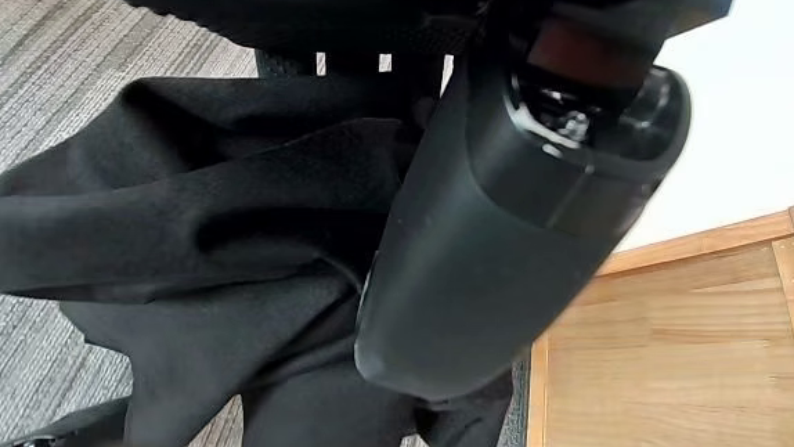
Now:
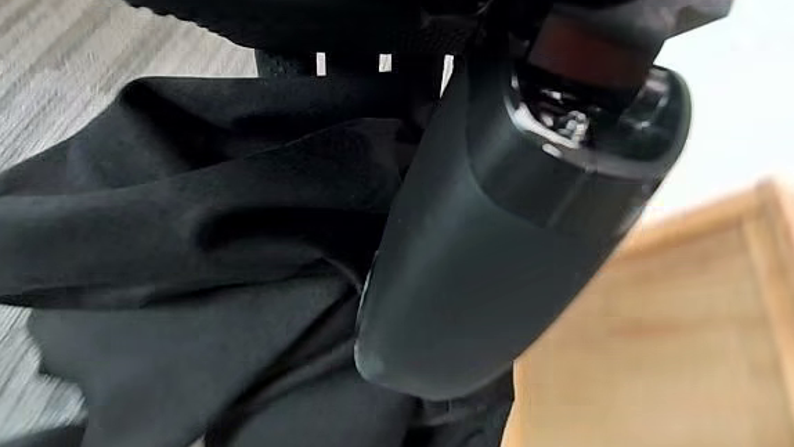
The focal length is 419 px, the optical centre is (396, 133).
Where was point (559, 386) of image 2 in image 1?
[585, 383]
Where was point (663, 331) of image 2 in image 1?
[690, 338]
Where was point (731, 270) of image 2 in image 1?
[759, 285]
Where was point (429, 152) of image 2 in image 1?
on the gripper
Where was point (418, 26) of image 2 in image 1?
on the gripper
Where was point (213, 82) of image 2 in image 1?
on the gripper
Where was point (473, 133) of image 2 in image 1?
on the gripper
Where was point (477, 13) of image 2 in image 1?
on the gripper
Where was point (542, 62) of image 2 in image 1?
on the gripper
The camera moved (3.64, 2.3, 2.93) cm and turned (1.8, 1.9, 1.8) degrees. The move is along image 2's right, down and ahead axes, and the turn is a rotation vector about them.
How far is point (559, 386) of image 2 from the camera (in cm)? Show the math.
Match in image 1: (585, 383)
Lens distortion: small
Corrected for the turn = (585, 383) rotated by (-1.8, -1.9, -1.8) degrees = (580, 391)
Shift in x = 580 − 559 = 21 px
Pixels from centre = 580 − 396 = 184 px
Depth = (focal length × move right − pixels from centre × move ahead) ÷ shift = (419 × 3.64 − 184 × 2.93) ÷ 21 = (1525.16 − 539.12) ÷ 21 = 986.04 ÷ 21 = 47.0 cm
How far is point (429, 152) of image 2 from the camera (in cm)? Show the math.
Match in image 1: it moves with the camera, so can't triangulate
Estimated depth ≈ 7.4 cm
